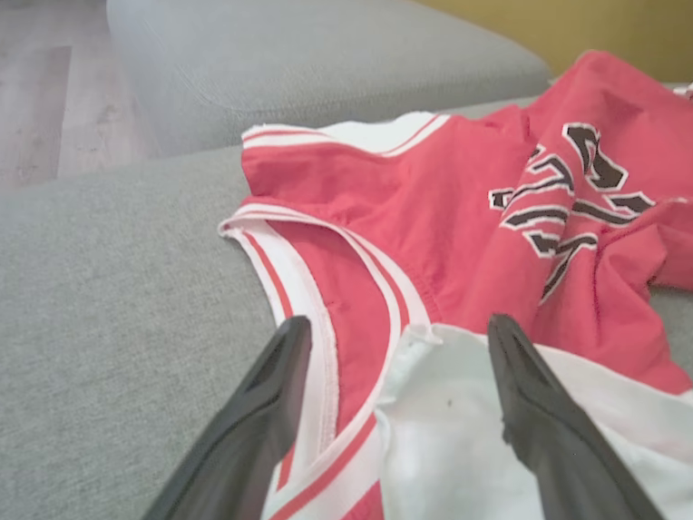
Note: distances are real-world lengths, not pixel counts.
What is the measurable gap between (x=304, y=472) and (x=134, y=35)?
36.93 inches

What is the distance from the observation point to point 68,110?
1.40 meters

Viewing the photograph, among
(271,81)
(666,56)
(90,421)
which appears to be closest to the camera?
(90,421)

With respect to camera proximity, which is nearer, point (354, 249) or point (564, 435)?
point (564, 435)

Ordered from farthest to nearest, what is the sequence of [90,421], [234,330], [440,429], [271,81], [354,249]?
1. [271,81]
2. [354,249]
3. [234,330]
4. [90,421]
5. [440,429]

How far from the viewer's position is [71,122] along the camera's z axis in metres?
1.33

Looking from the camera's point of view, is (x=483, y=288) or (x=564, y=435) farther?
(x=483, y=288)

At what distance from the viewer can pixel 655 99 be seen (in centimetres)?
32.8

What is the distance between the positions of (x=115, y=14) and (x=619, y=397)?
1264mm

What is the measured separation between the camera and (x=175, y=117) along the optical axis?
0.61 metres

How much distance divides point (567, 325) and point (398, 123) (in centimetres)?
23.6

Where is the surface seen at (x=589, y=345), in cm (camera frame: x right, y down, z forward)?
(9.1, 3.2, 15.6)

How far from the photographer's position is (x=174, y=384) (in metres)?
0.17

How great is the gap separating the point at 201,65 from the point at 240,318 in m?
0.51

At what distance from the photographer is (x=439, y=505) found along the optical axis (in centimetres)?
11.1

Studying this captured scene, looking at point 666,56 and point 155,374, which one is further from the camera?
point 666,56

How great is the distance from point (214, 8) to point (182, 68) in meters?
0.23

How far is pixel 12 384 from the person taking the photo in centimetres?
17.1

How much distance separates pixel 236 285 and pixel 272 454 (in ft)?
0.45

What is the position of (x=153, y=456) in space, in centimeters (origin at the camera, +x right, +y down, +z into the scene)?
(-6.2, 6.4, 14.5)

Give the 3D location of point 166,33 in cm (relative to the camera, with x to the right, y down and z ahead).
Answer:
(-27.4, -34.8, 73.5)

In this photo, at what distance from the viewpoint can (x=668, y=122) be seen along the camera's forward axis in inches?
12.10

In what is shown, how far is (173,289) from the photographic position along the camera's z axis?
0.21 m
